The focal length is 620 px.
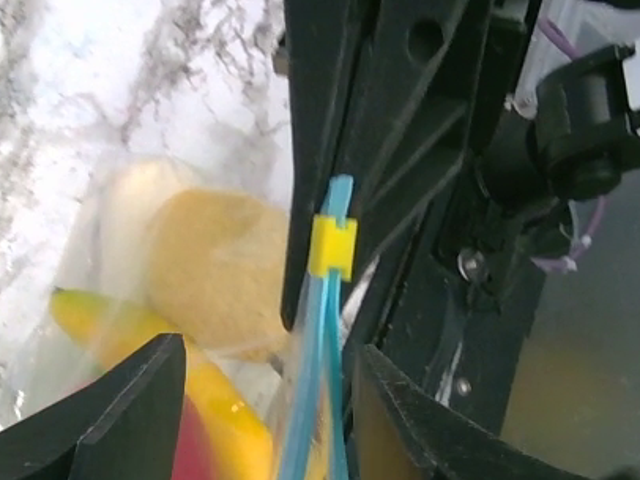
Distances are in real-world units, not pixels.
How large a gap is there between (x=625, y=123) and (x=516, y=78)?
0.251 metres

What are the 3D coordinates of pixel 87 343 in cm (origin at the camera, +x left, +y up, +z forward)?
(9.9, -4.4, 25.6)

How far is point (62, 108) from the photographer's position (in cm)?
37.2

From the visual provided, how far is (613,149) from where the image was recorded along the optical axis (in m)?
0.412

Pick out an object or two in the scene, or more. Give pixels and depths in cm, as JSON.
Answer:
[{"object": "yellow slider", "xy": [327, 248], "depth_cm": 15.3}, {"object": "yellow banana", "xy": [215, 409], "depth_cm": 24.2}]

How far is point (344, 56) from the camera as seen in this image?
0.487 ft

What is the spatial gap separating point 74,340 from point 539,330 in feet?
1.298

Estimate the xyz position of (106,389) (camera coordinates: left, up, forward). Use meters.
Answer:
(0.037, -0.026, 0.103)

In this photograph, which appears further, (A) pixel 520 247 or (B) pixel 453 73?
(A) pixel 520 247

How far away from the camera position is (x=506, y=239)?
518mm

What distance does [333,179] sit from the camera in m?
0.155

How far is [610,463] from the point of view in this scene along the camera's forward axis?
528 mm

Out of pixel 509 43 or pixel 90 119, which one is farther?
pixel 90 119

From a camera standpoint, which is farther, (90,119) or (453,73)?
(90,119)

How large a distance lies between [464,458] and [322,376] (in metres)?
0.078

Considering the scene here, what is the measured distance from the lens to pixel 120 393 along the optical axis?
101 millimetres

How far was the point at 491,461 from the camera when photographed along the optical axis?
3.09 inches

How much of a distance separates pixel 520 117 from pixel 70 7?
1.156ft
